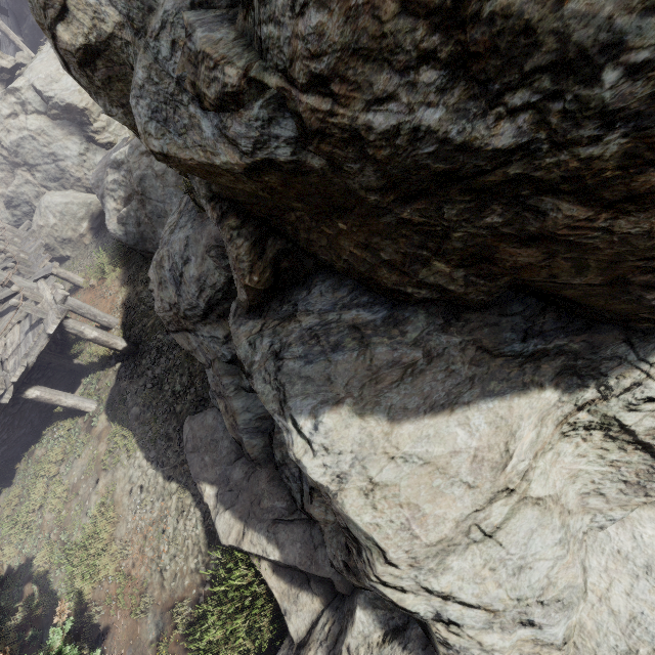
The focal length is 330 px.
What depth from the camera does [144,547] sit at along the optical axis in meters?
7.28

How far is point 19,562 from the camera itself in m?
9.11

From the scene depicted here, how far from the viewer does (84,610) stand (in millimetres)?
7367

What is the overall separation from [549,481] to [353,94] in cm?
331

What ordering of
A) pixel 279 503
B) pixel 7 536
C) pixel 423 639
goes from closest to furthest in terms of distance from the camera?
pixel 423 639 < pixel 279 503 < pixel 7 536

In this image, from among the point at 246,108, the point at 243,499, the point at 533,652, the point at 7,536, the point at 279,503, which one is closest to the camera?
the point at 246,108

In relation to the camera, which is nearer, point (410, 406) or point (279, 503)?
point (410, 406)

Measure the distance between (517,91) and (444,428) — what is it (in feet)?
7.83

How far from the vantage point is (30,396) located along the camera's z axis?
9.27 m

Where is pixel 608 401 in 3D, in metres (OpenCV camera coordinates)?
(2.36, 0.62, 2.76)

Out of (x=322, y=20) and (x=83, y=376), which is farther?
(x=83, y=376)

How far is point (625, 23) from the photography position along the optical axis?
1.07m

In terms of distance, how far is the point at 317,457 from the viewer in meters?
3.06

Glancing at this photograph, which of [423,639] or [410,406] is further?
[423,639]

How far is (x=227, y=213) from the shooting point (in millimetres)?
3336

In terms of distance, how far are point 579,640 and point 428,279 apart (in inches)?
130

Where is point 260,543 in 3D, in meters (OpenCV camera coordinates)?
(-1.03, 3.32, 5.02)

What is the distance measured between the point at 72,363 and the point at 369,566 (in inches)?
505

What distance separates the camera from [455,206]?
1891 mm

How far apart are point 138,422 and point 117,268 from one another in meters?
7.59

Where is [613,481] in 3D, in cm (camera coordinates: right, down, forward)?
(251, 135, 288)

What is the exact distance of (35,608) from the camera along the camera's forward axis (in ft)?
26.3

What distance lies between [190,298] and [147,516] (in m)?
5.52
